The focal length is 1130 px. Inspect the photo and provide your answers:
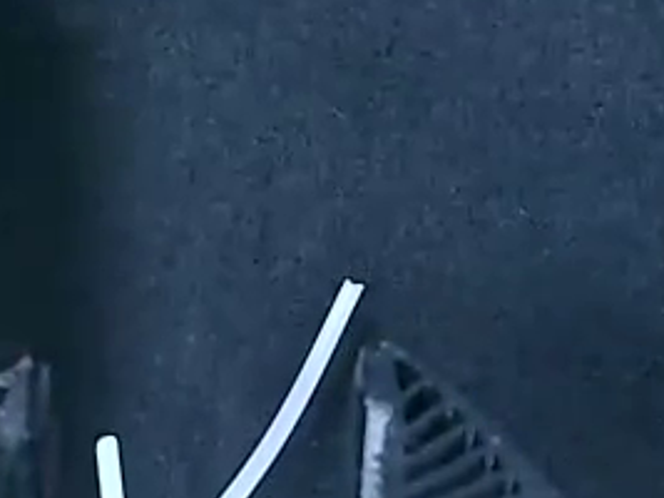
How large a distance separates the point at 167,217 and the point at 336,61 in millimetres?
41

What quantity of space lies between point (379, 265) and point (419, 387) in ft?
0.22

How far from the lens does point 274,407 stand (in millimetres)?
184

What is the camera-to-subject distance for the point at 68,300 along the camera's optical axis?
0.18 metres

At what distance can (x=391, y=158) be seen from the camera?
0.20m

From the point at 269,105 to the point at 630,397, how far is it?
0.08 metres

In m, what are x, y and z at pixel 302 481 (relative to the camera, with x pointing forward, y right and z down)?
(0.182, -0.005, 0.037)

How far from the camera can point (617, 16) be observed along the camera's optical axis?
0.682ft

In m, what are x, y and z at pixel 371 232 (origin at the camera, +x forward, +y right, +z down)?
(0.193, 0.007, -0.003)

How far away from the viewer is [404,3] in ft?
0.67

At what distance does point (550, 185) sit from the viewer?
199mm

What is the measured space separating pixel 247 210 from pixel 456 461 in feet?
0.28

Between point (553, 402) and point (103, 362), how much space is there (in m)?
0.07

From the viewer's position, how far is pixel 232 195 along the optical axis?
0.19 meters

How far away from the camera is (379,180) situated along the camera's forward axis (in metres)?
0.20

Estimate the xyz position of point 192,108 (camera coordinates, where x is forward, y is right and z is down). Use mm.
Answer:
(194, -24, -24)

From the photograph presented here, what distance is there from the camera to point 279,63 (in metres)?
0.20
